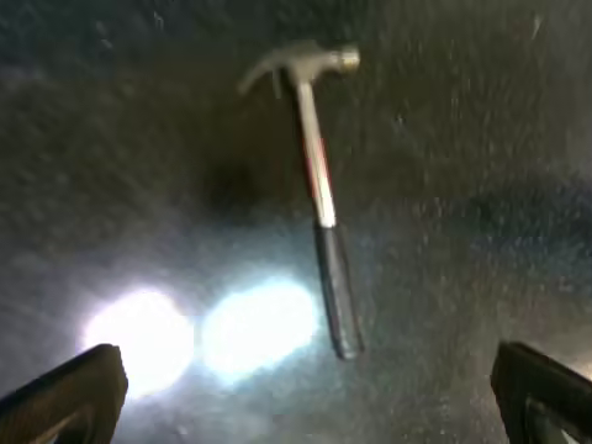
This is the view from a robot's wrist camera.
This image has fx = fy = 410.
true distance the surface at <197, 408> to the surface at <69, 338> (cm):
8.2
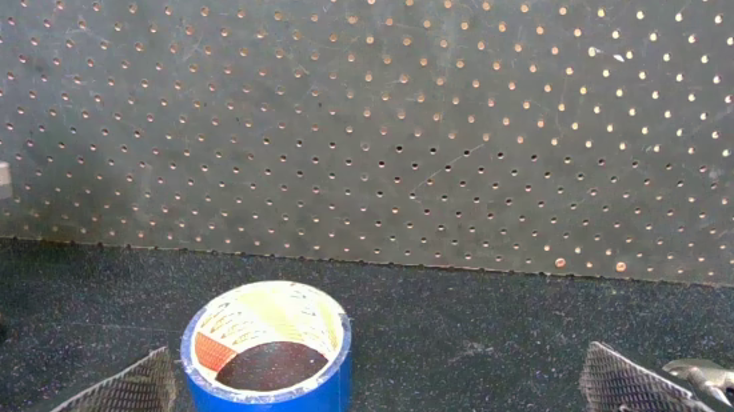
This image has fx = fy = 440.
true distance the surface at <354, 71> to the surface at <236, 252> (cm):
18.7
